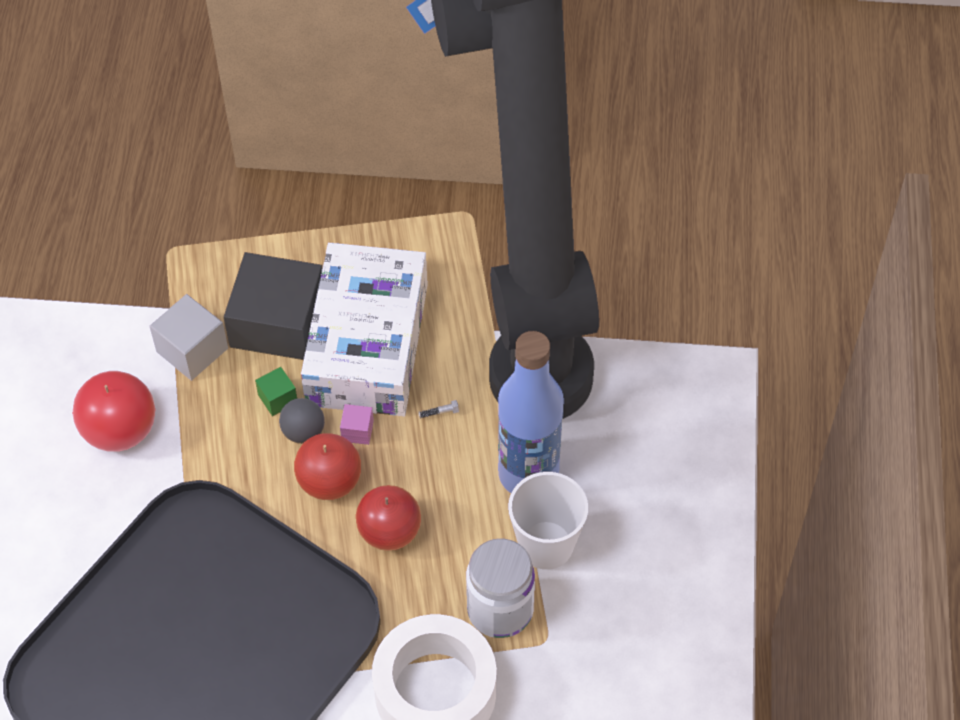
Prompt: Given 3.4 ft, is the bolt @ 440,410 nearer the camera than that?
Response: No.

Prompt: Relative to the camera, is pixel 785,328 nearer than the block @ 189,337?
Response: No.

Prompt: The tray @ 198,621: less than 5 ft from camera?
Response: No.

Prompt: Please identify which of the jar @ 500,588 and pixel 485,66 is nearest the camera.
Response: jar @ 500,588

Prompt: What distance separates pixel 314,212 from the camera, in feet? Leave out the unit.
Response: 9.7

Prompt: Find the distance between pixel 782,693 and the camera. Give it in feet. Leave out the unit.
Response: 7.9

